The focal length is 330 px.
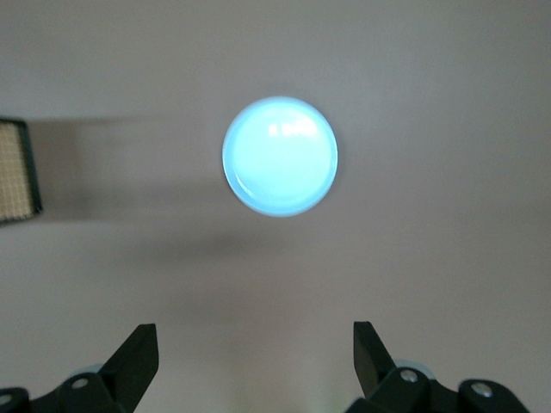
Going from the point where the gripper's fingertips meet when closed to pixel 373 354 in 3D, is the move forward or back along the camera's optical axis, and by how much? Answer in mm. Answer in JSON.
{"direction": "back", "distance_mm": 45}

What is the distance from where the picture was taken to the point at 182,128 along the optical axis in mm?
543

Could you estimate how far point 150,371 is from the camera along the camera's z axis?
14.2 cm

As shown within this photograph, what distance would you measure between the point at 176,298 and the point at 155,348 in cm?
48.2

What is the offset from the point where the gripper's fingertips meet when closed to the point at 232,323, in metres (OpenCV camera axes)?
(-0.073, 0.154, 0.447)

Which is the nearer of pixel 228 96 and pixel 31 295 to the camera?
pixel 228 96

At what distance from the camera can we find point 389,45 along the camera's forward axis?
0.52 meters

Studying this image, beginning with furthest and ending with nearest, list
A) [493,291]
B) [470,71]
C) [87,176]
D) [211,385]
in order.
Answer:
[211,385] > [493,291] > [87,176] > [470,71]

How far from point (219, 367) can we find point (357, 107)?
531mm

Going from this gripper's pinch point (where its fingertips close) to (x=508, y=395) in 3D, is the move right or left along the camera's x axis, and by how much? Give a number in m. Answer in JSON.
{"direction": "right", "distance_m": 0.076}

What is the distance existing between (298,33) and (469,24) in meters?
0.27

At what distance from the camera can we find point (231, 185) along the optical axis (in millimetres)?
555

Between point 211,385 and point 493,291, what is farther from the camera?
point 211,385

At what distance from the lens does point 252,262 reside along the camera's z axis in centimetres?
58.7

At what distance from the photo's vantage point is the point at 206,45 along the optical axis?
0.52m

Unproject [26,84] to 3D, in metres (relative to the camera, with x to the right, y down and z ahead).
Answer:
(-0.404, -0.198, 0.530)

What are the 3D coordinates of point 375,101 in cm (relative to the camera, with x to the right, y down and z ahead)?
(15.7, -17.2, 53.3)

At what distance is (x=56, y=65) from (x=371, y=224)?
22.66 inches

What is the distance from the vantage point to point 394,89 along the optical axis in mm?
530

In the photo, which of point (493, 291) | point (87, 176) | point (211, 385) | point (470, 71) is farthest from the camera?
point (211, 385)

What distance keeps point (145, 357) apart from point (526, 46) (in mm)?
661

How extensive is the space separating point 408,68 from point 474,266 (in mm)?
360

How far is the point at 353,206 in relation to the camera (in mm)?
568

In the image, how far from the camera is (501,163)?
0.55 m

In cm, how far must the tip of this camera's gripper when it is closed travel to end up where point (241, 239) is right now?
41.9

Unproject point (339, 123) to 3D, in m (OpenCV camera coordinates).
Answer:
(0.101, -0.137, 0.541)
